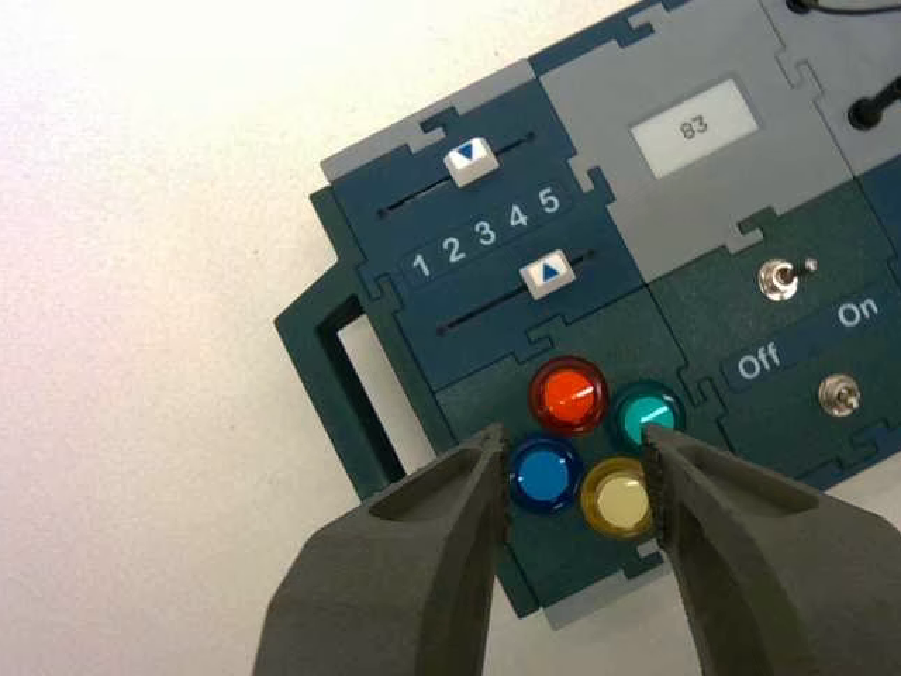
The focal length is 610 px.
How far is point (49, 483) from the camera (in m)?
0.347
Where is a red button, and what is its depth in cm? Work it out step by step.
Location: (569, 390)
Edges: (530, 395), (607, 395)
Size in the image = 607 - 530 = 77 px
Real size ≈ 3.1 cm
Distance = focal length × real size / size in the image = 610 × 3.1 / 77 = 24.6 cm
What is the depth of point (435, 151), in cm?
25.8
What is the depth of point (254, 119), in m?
0.352
